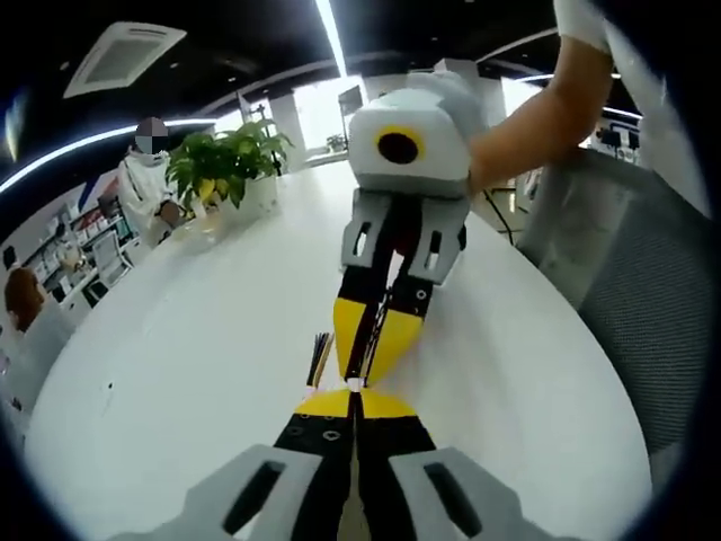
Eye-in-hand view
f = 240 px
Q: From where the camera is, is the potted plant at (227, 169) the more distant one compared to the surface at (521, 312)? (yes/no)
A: yes
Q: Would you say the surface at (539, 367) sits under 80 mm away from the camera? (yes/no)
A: no
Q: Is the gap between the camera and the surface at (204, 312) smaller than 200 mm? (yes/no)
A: no
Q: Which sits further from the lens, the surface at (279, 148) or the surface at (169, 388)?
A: surface at (279, 148)
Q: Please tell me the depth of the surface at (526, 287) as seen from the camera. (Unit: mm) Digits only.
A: 213
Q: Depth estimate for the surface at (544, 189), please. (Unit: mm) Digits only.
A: 223
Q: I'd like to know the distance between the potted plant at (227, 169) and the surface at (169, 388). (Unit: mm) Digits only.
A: 536
